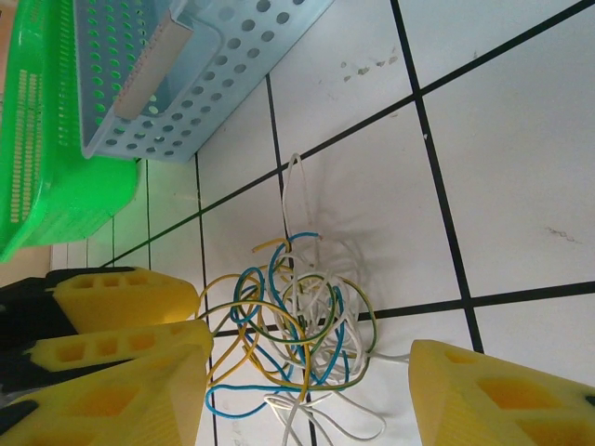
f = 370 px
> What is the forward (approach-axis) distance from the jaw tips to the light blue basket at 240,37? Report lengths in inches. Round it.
Close to 7 inches.
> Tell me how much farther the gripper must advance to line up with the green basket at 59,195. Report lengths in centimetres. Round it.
24 centimetres in the pointing direction.
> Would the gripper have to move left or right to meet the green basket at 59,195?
Going by the photo, left.
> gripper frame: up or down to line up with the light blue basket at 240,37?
Move up.
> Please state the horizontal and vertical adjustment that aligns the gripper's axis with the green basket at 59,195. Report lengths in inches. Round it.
You'd move 9 inches left and 2 inches down.
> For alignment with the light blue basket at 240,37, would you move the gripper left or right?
The answer is left.
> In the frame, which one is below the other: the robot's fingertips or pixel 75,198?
In the frame, the robot's fingertips are below pixel 75,198.
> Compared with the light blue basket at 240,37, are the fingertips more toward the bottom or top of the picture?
The fingertips are closer to the bottom edge than the light blue basket at 240,37.
